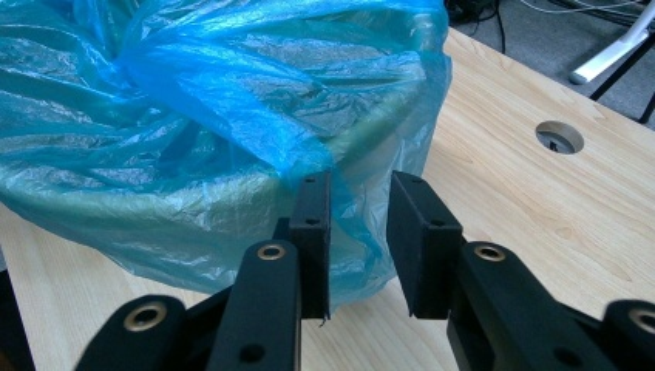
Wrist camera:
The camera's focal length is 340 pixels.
In terms of distance from the camera, by what margin does point (x=607, y=47) exceed point (x=110, y=266)? Give it in cm. Tell me briefly.
By about 109.0 cm.
please estimate depth for point (x=322, y=285)
Give it in cm. Tell me briefly.
Somewhere near 7.5 cm.
Tell me the distance between the camera and point (x=564, y=132). Give it in cm. Tell me briefly.
Close to 37.7 cm.
How far are point (x=607, y=47) and point (x=462, y=152) from each other? Give it in cm. Tell me briefly.
approx 154.6 cm
what is distance of point (x=603, y=198) to the camera
Give it in cm. Tell me briefly.
The camera is 32.5 cm from point (x=603, y=198).
closest to cam between point (x=462, y=152) and point (x=475, y=37)? Tell me briefly.
Point (x=462, y=152) is closer.
